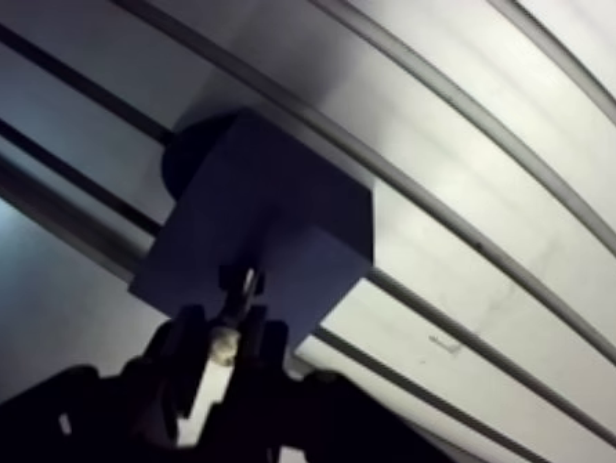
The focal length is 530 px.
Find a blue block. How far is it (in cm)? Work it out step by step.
Pixel: (272, 213)
Edges: (177, 205), (371, 256)
Apparent span = √((371 - 177)² + (256 - 205)²) = 201 px
Actual span ≈ 7.5 cm
Distance from the camera = focal length × actual span / apparent span = 530 × 7.5 / 201 = 19.8 cm
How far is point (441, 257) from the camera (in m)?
0.273
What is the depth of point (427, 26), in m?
0.213
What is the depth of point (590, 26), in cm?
20.3
